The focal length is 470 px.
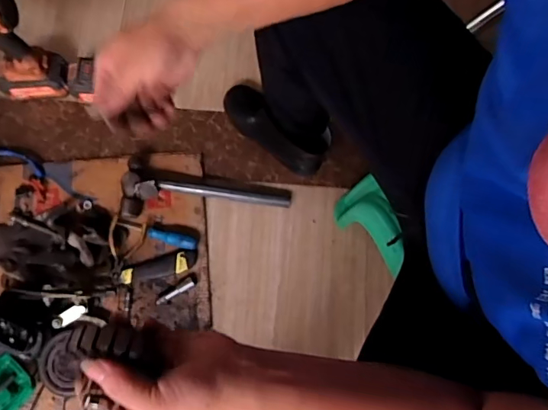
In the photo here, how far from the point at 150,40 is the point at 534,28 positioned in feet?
1.04

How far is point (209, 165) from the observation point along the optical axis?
0.97 meters

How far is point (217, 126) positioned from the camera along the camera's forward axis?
1.01 m

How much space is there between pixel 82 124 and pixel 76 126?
12 mm

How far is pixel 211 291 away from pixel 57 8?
75.5 centimetres

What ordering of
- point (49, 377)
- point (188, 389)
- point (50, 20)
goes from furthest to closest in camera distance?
point (50, 20), point (49, 377), point (188, 389)

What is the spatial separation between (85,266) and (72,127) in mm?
317

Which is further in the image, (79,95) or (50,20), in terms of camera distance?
(50,20)

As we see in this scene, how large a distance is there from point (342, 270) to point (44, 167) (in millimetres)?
644

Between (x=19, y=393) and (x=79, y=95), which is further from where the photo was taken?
(x=79, y=95)

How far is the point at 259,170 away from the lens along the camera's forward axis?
38.80 inches

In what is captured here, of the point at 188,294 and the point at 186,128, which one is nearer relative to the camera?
the point at 188,294

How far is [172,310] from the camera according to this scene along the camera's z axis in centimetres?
89.8

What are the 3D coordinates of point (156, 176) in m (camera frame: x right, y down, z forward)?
(-0.236, -0.058, 0.947)

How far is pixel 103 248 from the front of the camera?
0.90 metres

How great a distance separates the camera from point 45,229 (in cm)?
92.5

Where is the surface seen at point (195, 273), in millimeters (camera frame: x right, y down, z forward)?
(-152, 134, 914)

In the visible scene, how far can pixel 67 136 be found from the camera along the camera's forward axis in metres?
1.01

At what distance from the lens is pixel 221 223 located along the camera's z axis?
3.114ft

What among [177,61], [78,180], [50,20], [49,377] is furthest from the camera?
[50,20]

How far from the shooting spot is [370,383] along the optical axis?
1.301ft

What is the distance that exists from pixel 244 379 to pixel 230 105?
2.387 ft

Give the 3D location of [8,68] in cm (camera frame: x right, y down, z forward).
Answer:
(-52.1, -26.7, 92.1)
